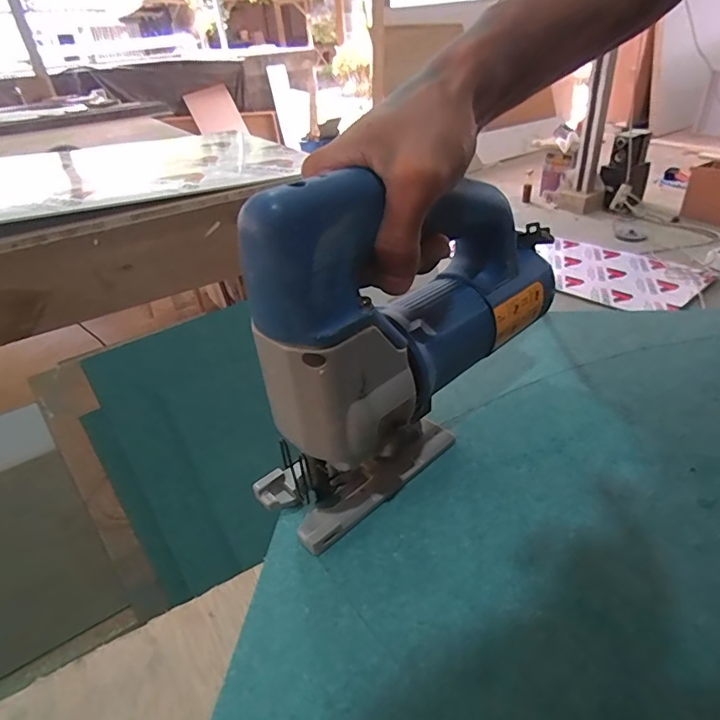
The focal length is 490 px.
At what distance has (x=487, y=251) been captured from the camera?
0.331 metres

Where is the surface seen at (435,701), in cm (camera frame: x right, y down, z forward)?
(3.5, 15.9, 22.6)

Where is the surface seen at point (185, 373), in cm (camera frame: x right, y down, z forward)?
(-38.4, 3.1, 107.6)

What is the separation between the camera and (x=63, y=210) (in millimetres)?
923

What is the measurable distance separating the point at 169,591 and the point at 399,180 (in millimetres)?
1060

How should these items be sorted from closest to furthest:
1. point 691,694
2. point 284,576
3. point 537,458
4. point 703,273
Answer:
point 691,694 → point 284,576 → point 537,458 → point 703,273

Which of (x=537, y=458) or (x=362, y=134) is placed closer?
(x=362, y=134)

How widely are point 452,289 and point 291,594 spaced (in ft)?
0.714

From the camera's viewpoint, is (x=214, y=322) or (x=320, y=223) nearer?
(x=320, y=223)

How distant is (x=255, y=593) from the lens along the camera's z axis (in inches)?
10.83

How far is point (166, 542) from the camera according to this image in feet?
3.430

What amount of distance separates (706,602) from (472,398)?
7.87 inches

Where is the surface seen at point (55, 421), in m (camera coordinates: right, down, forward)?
(-0.608, 0.123, 0.974)

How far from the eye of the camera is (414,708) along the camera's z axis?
22.4cm

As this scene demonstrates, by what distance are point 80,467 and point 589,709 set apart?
3.367 feet

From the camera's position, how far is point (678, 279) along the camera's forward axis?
2227 mm

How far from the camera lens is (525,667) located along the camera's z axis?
9.29 inches

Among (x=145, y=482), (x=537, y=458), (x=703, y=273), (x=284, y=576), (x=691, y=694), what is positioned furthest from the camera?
(x=703, y=273)

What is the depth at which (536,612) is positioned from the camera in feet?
0.842

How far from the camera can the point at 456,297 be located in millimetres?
334

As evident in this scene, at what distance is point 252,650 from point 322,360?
0.504 feet

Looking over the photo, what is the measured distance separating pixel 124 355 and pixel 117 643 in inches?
33.60

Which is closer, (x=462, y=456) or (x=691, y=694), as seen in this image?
(x=691, y=694)
